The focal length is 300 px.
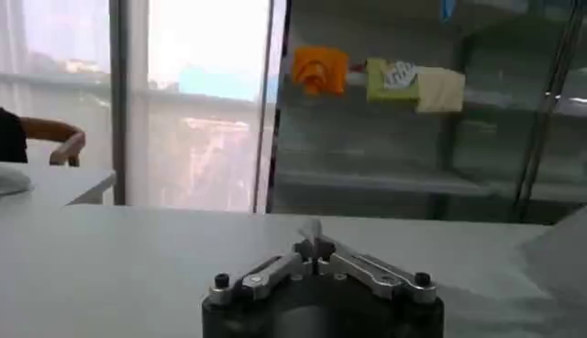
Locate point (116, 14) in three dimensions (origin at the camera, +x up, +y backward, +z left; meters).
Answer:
(0.731, -1.384, 0.819)

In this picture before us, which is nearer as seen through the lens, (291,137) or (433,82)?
(433,82)

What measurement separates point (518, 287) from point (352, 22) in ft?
4.239

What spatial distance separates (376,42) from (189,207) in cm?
126.1

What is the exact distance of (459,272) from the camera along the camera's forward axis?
0.402m

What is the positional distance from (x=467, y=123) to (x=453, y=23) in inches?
17.93

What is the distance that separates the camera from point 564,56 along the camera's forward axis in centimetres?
102.3

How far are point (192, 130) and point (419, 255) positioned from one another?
136.5 cm

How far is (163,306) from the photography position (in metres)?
0.273

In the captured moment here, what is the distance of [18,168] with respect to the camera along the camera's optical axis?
59.5 cm

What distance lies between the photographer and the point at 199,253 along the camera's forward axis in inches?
14.53

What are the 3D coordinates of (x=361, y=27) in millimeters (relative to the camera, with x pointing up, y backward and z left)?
(669, -1384, -309)

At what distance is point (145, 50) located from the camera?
1447 millimetres

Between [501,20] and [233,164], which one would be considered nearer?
[501,20]

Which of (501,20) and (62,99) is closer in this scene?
(501,20)

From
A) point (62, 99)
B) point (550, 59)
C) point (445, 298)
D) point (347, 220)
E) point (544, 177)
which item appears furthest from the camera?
point (544, 177)

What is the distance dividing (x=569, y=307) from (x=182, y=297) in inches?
17.03

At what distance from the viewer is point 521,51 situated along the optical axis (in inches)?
45.63

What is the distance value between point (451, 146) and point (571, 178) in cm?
81.7

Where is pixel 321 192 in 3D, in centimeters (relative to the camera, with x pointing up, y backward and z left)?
(-9.4, -146.5, -13.0)

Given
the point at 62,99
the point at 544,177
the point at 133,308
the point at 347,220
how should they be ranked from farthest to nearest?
the point at 544,177, the point at 62,99, the point at 347,220, the point at 133,308

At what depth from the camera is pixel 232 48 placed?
1482mm

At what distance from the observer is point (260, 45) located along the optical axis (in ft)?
4.868
